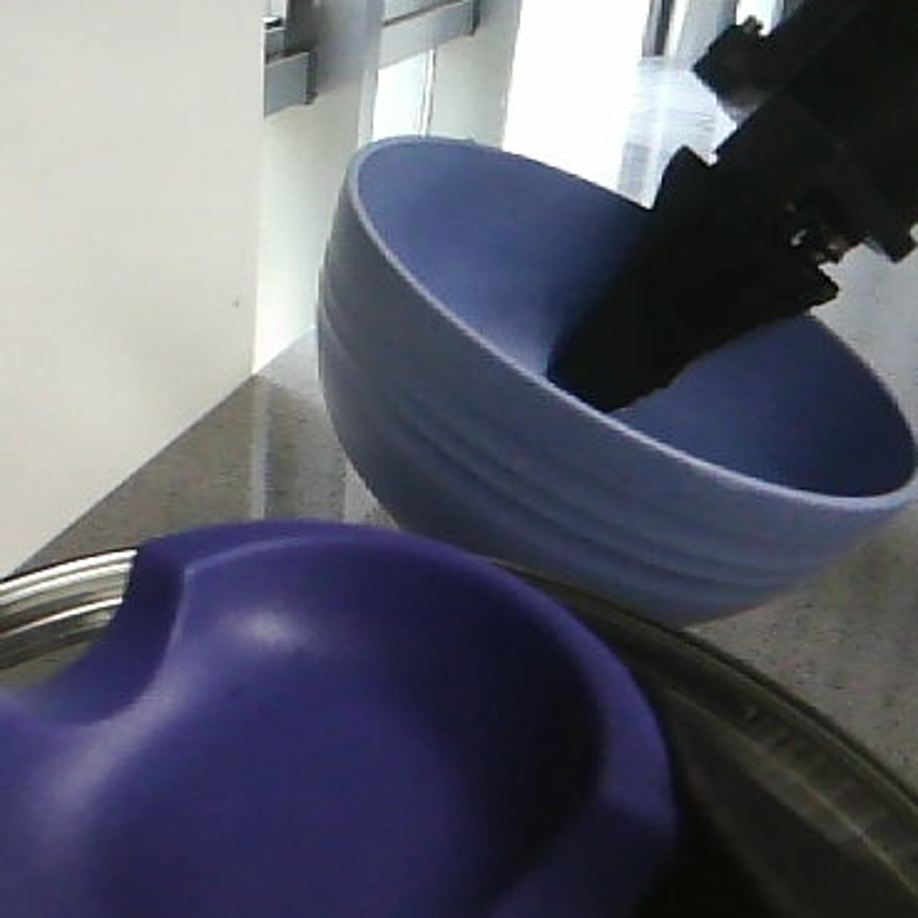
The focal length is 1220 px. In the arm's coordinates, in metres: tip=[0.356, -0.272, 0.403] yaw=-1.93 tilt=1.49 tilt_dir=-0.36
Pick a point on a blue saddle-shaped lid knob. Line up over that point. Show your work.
Blue saddle-shaped lid knob: pixel (279, 797)
Where the gripper would land: (275, 746)
Error right in the picture: about 0.000 m
Error up in the picture: about -0.016 m
Picture right, in the arm's axes = (cos(yaw), sin(yaw)) = (cos(-1.93), sin(-1.93)) = (-0.352, -0.936)
Picture up, in the arm's axes = (-sin(yaw), cos(yaw)) = (0.936, -0.352)
Move = error right * picture right + error up * picture up = 0.000 * (-0.352, -0.936) + (-0.016) * (0.936, -0.352) = (-0.015, 0.006) m
New position = tip + move = (0.356, -0.272) + (-0.015, 0.006) = (0.341, -0.266) m
Length of the move = sqrt((-0.015)^2 + 0.006^2) = 0.016 m
Lined up already (within 0.02 m)? 0.016 < 0.02, so yes
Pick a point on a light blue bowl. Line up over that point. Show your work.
Light blue bowl: pixel (578, 451)
Where the gripper would land: (275, 746)
Error right in the picture: about 0.062 m
Error up in the picture: about 0.126 m
Picture right, in the arm's axes = (cos(yaw), sin(yaw)) = (cos(-1.93), sin(-1.93)) = (-0.352, -0.936)
Picture up, in the arm's axes = (-sin(yaw), cos(yaw)) = (0.936, -0.352)
Move = error right * picture right + error up * picture up = 0.062 * (-0.352, -0.936) + 0.126 * (0.936, -0.352) = (0.096, -0.102) m
New position = tip + move = (0.356, -0.272) + (0.096, -0.102) = (0.452, -0.374) m
Length of the move = sqrt(0.096^2 + (-0.102)^2) = 0.140 m
Lined up already (within 0.02 m)? 0.140 >= 0.02, so no
